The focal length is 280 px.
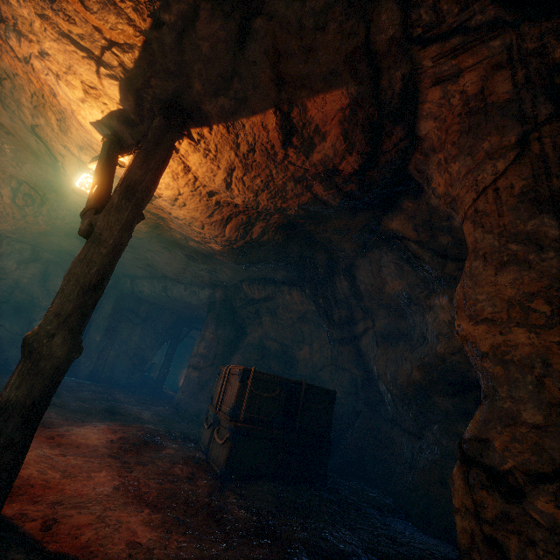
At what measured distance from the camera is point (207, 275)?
11.4 metres

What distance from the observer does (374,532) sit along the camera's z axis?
11.9 ft

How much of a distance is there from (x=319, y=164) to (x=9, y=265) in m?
13.5

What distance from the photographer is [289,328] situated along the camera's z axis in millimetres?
10742

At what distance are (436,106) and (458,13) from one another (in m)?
0.83

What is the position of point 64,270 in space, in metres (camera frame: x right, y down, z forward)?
(-9.84, -0.42, 12.77)

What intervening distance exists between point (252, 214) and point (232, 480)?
4980 millimetres

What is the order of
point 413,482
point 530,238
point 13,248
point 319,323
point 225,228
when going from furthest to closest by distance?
point 13,248, point 319,323, point 225,228, point 413,482, point 530,238

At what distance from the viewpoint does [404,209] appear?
5227 mm

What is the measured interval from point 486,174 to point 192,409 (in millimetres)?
10852

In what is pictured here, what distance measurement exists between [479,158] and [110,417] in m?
8.74

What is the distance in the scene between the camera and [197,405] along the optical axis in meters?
10.5

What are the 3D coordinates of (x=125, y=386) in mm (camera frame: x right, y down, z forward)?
(-8661, 5962, 15703)

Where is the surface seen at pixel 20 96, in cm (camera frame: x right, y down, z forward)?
(-458, -324, 495)

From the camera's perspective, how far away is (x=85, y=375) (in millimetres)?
13117

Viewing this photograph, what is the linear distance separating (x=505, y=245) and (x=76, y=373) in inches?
639

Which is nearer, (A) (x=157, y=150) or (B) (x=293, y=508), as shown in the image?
(A) (x=157, y=150)

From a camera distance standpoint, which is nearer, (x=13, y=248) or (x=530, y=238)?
(x=530, y=238)

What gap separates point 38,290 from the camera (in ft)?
39.5

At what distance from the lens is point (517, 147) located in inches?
96.2

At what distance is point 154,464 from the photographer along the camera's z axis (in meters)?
4.34

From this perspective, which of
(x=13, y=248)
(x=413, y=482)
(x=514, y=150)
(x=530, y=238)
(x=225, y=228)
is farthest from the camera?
(x=13, y=248)

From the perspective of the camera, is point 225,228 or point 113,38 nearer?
point 113,38
